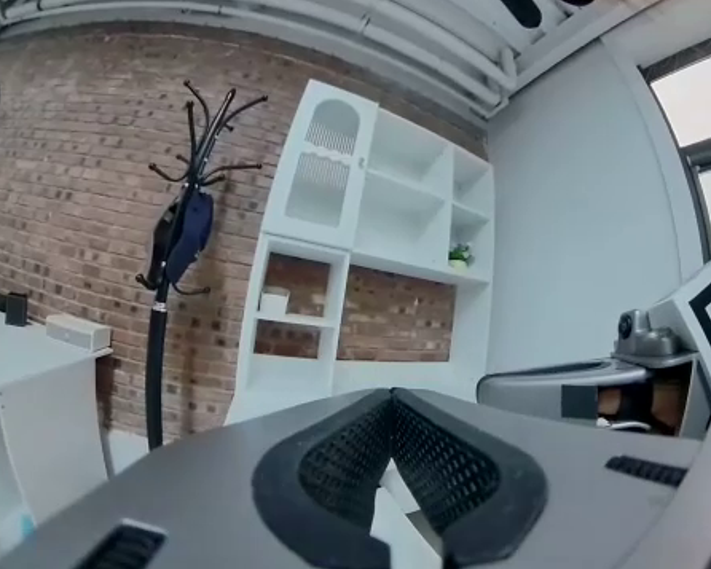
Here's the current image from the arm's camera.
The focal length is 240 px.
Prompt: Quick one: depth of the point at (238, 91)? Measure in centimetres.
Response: 102.2 centimetres.

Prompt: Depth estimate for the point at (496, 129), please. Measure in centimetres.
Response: 149.2 centimetres.

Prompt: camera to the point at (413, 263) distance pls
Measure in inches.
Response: 36.6 inches.

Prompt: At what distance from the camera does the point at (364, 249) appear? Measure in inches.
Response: 34.1 inches.

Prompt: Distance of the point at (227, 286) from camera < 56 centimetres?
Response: No.

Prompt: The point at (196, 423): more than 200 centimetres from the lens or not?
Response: No.

